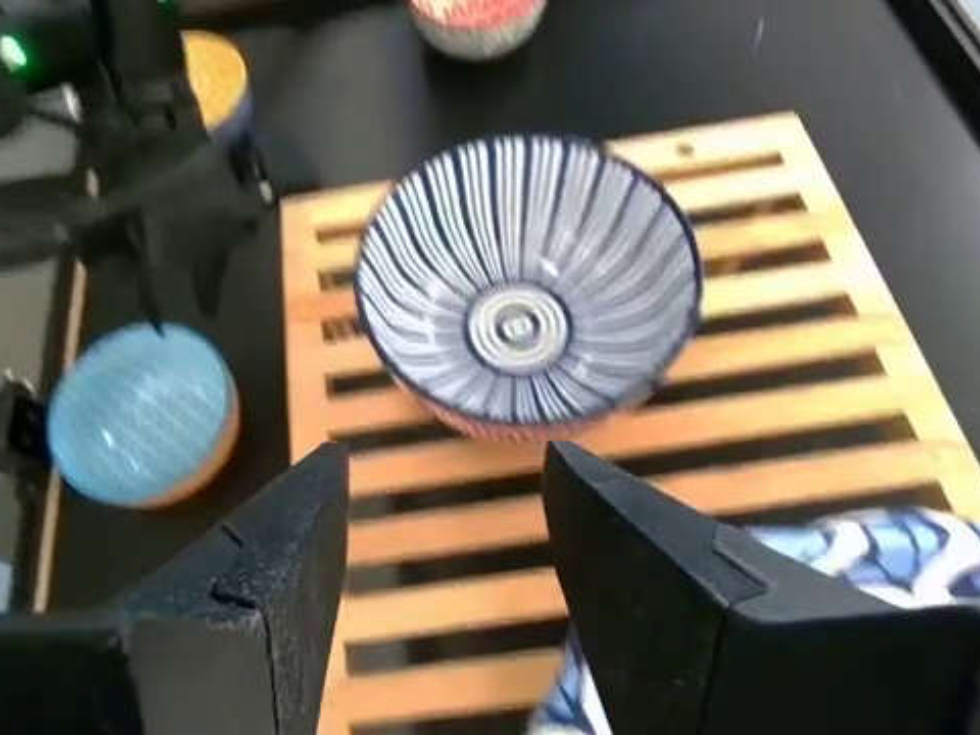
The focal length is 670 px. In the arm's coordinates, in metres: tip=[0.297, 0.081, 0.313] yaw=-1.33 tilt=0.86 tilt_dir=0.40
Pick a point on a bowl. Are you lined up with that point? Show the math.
Bowl: pixel (145, 399)
Spot straight below the gripper: (505, 605)
Offset right in the image ≈ -0.231 m
Offset up in the image ≈ 0.153 m
Image right, in the arm's axes = (cos(yaw), sin(yaw)) = (cos(-1.33), sin(-1.33)) = (0.238, -0.971)
Image up, in the arm's axes = (-sin(yaw), cos(yaw)) = (0.971, 0.238)
Move = offset right × image right + offset up × image up = -0.231 × (0.238, -0.971) + 0.153 × (0.971, 0.238) = (0.094, 0.261) m
New position = tip + move = (0.297, 0.081) + (0.094, 0.261) = (0.391, 0.342) m
Distance to move = √(0.094² + 0.261²) = 0.277 m
Lined up (within 0.02 m)? 0.277 ≥ 0.02, so no
